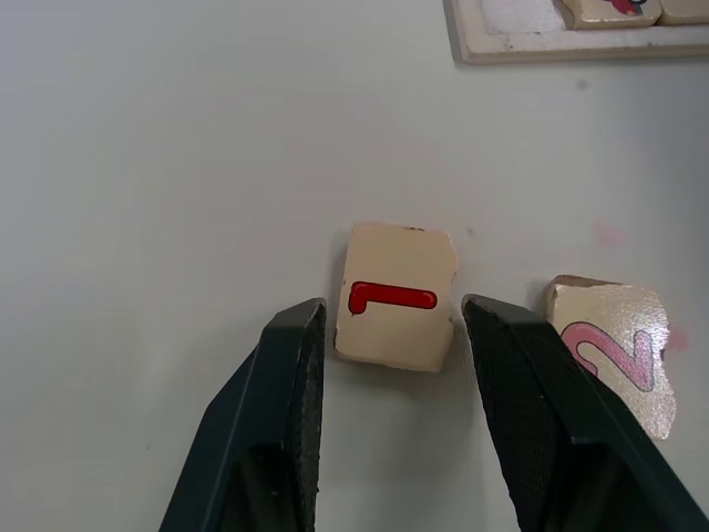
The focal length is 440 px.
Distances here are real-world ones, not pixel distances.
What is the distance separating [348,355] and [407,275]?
0.023 m

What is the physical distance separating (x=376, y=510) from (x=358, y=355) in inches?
1.23

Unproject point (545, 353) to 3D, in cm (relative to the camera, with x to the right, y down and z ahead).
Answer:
(3.0, 1.4, 6.9)

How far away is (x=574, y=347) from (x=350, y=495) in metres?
0.059

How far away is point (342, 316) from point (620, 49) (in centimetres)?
12.4

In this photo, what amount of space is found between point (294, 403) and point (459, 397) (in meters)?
0.048

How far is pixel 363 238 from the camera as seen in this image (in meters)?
0.108

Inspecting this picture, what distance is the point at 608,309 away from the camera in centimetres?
10.2

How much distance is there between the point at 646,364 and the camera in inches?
3.85

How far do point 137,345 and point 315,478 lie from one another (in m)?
0.053

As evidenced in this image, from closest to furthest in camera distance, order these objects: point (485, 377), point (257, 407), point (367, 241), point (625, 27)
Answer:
point (257, 407) < point (485, 377) < point (367, 241) < point (625, 27)

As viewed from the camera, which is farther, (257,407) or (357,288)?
(357,288)

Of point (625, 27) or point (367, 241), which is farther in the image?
point (625, 27)

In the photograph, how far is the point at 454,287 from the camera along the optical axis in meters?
0.107

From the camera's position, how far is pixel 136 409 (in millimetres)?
95

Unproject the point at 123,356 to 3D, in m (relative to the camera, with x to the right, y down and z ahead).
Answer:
(-0.053, 0.021, 0.099)

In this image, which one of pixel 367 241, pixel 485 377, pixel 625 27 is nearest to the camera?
pixel 485 377

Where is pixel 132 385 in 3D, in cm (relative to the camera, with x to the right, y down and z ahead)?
(-5.0, 2.7, 9.7)

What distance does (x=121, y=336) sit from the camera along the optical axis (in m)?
0.101

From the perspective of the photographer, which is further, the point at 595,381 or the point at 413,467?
the point at 413,467

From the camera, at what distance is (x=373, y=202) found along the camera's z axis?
116 mm

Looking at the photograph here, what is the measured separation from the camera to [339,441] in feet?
0.302

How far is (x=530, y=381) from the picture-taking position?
6.7cm
